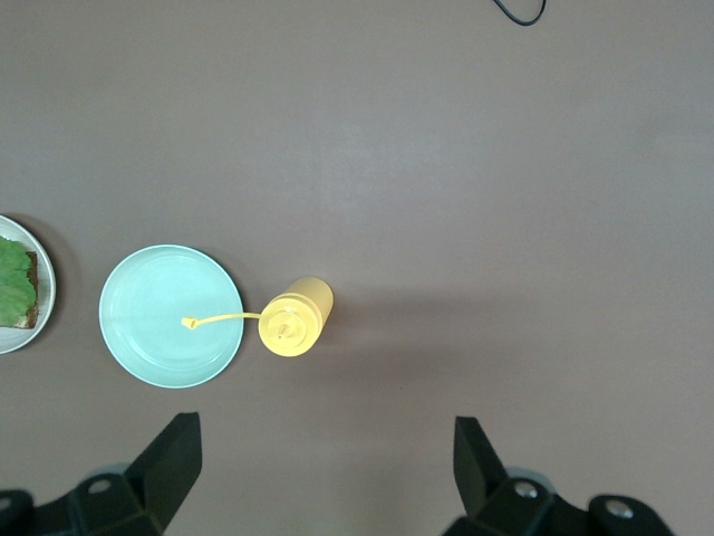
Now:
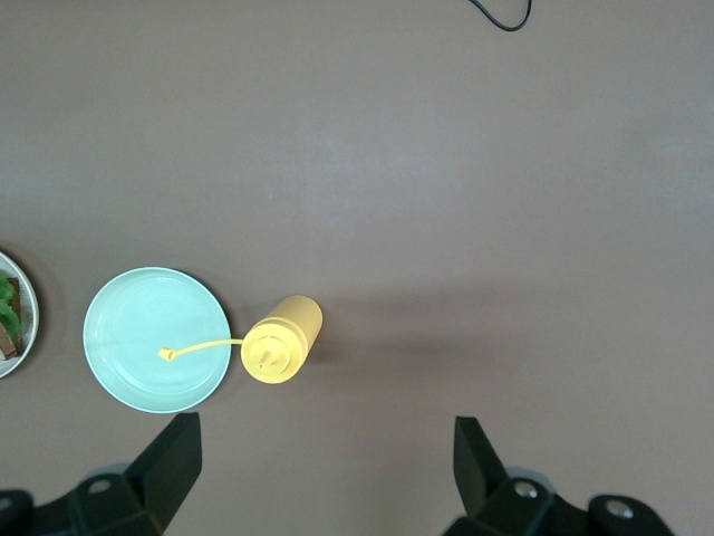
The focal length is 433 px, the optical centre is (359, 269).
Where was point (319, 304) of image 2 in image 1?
[330, 286]
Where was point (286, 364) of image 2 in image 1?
[302, 337]
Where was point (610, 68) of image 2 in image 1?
[621, 65]
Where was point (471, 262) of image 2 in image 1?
[479, 250]
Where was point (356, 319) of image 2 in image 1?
[366, 302]
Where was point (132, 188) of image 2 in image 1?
[150, 167]
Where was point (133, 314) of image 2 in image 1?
[148, 290]
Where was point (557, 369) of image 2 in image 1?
[559, 356]
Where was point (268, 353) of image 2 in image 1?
[285, 326]
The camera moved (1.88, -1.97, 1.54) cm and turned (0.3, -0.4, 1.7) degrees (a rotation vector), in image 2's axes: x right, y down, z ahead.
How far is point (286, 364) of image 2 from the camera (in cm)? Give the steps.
Match in image 1: (302, 337)
Lens distortion: small
Without the rotation = (302, 337) rotated by (-0.3, 0.4, -1.7) degrees = (307, 341)
Shift in y = 341 − 364 = -23 px
Pixels from centre = 341 − 269 = 72 px
Depth = (focal length × move down − pixels from centre × move ahead) / shift = (433 × (-1.97) − 72 × 1.54) / (-23) = (-853.01 − 110.88) / (-23) = -963.89 / (-23) = 41.9 cm
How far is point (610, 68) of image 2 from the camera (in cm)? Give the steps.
Match in image 1: (621, 65)
Lens distortion: small
Without the rotation = (621, 65) rotated by (-0.3, 0.4, -1.7) degrees = (618, 59)
Shift in y = 59 − 68 = -9 px, too small to triangulate
Depth by eye ≈ 54.2 cm
